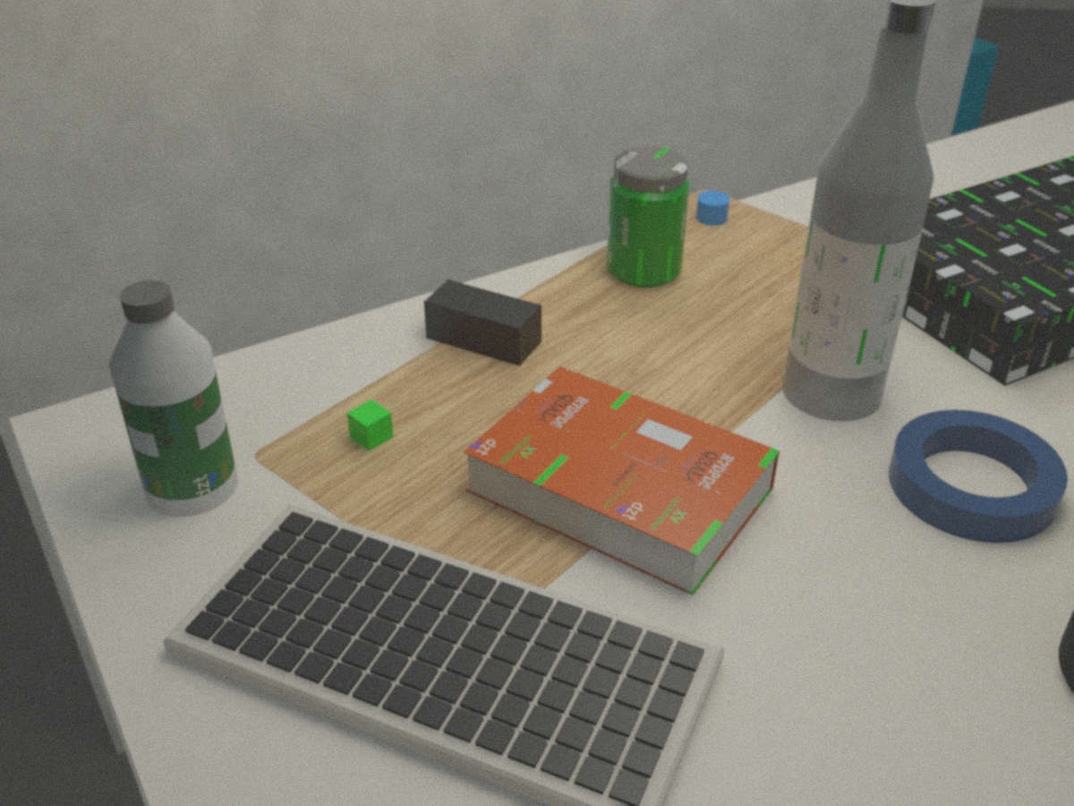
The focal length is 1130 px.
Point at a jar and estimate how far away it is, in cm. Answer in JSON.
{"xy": [647, 216], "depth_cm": 94.8}
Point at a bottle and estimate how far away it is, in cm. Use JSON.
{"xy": [864, 233], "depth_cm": 75.1}
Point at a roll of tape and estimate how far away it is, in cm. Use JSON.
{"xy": [969, 508], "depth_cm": 73.5}
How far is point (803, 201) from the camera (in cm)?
113.1
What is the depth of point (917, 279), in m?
0.93
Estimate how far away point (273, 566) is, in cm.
70.5
